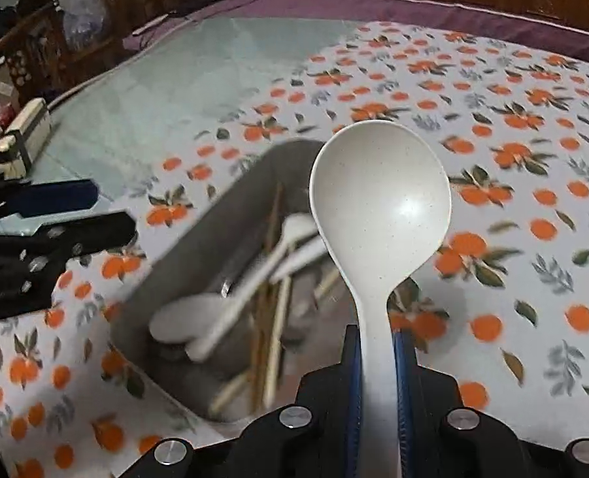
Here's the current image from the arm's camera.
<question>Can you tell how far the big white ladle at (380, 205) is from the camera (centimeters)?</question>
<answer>15.7cm</answer>
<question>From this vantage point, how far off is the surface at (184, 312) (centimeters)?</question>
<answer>26.2cm</answer>
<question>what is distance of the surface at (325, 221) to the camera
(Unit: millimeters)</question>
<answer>157mm</answer>
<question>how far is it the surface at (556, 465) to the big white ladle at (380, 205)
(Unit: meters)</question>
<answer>0.116m</answer>
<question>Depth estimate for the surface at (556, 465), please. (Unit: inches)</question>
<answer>2.3in</answer>
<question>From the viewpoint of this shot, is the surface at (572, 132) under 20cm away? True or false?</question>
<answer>False</answer>
